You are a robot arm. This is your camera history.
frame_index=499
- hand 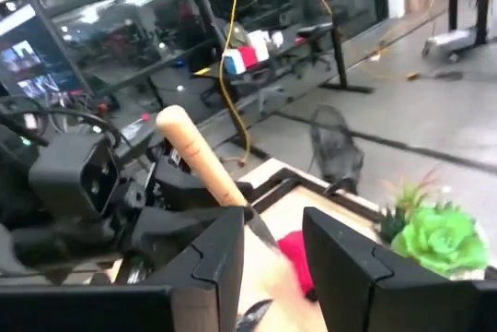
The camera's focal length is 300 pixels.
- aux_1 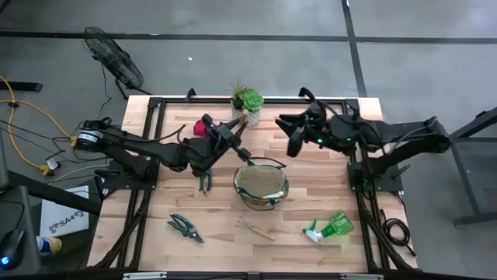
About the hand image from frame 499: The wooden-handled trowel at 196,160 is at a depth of 19 cm.
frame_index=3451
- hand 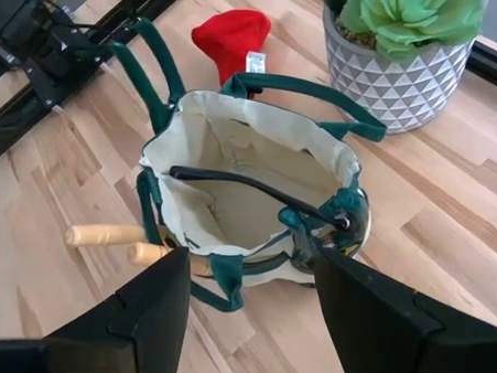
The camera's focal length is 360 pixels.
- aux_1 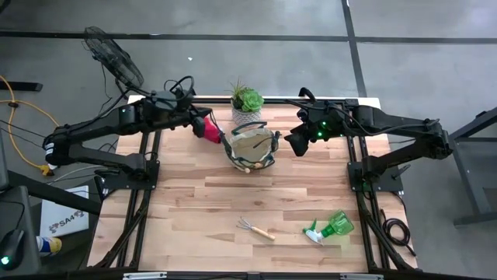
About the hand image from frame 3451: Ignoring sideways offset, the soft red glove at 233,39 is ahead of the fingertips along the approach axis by 39 cm.
